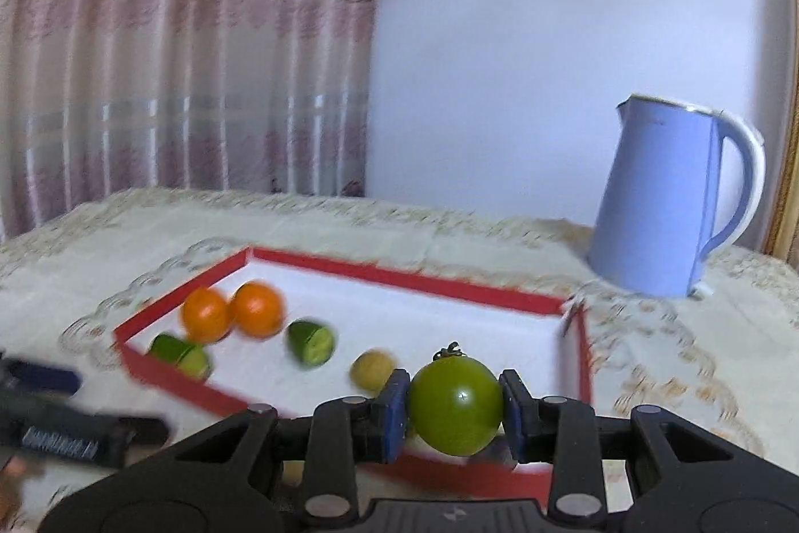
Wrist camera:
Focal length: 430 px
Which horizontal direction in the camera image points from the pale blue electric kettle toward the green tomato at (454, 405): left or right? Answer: Left
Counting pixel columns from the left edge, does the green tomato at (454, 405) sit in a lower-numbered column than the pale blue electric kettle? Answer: Yes
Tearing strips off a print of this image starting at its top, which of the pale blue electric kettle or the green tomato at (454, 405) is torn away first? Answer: The pale blue electric kettle
